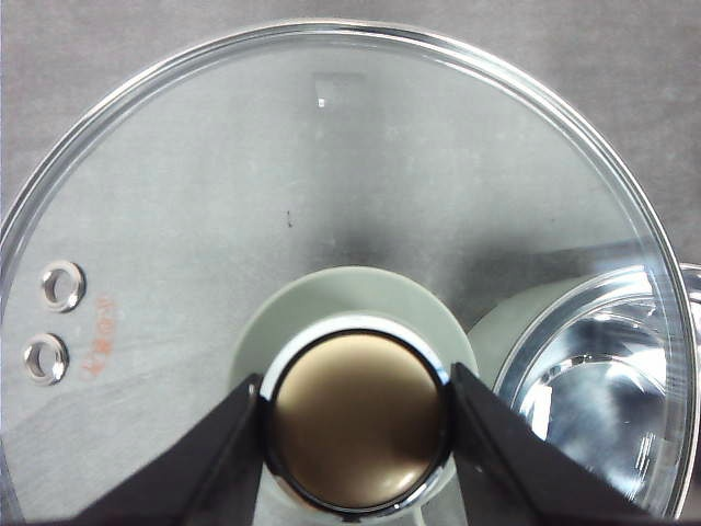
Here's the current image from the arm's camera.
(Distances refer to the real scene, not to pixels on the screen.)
range point [75, 228] to point [367, 42]: 355 millimetres
point [458, 373] distance to camera: 108 millimetres
proximity winner point [640, 230] vs point [590, 47]: point [640, 230]
